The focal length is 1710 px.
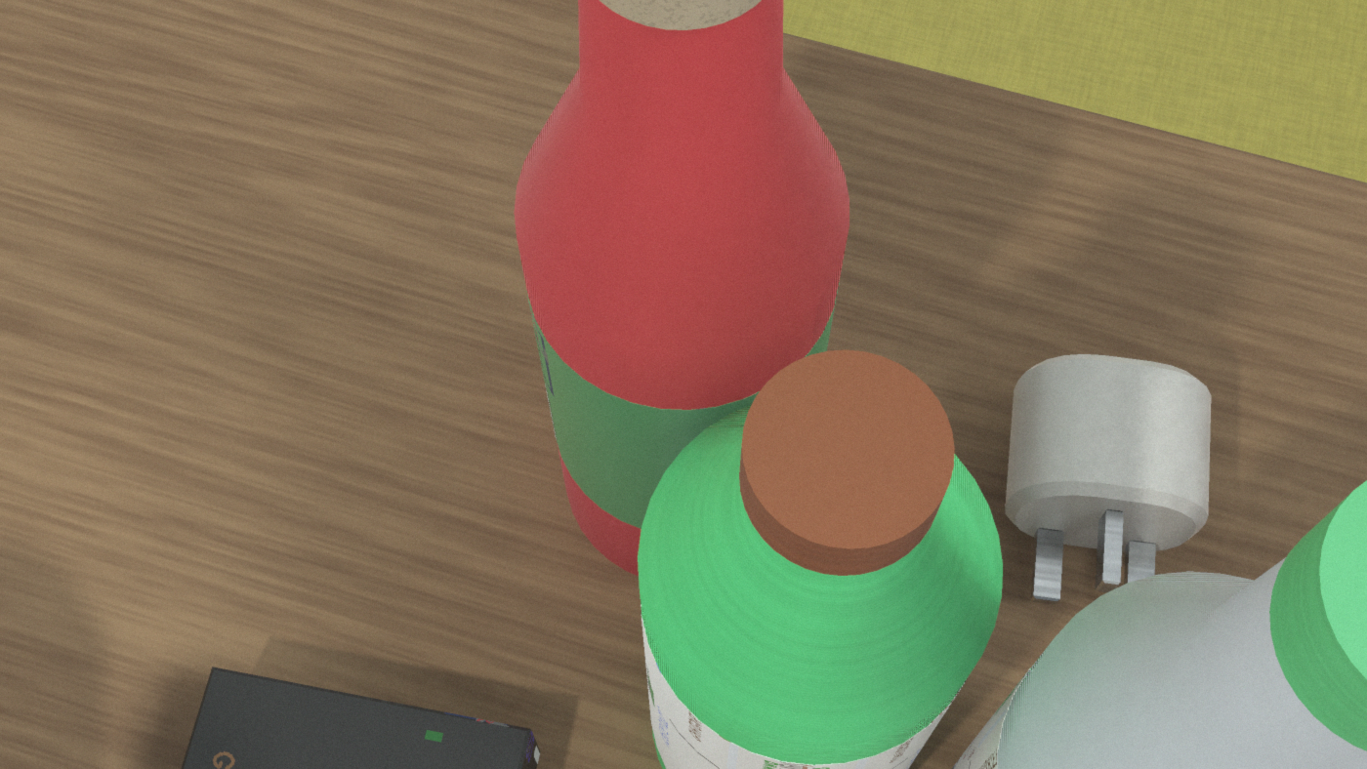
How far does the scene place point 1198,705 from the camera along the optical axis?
0.224m

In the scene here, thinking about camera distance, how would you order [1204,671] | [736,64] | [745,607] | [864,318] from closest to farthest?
1. [1204,671]
2. [736,64]
3. [745,607]
4. [864,318]

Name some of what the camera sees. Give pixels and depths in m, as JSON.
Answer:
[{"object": "bottle", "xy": [815, 576], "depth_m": 0.254}]

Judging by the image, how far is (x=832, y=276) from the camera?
30.0 cm

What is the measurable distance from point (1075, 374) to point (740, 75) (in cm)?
18.1

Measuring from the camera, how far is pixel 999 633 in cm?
41.6

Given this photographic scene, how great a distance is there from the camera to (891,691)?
0.274 metres

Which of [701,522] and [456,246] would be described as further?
[456,246]

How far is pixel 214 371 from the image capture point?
44.4 cm

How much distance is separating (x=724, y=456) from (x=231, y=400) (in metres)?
0.206

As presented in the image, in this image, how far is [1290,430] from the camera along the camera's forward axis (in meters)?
0.437

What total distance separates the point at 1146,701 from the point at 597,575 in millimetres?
203

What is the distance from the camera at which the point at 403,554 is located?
42.4 centimetres

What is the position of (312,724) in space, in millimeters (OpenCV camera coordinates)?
(-82, 76, 380)

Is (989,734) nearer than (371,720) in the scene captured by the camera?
Yes

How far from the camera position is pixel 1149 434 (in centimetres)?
39.2

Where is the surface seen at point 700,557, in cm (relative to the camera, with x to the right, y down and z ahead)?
(0.3, 2.8, 27.2)

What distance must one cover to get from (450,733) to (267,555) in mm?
77
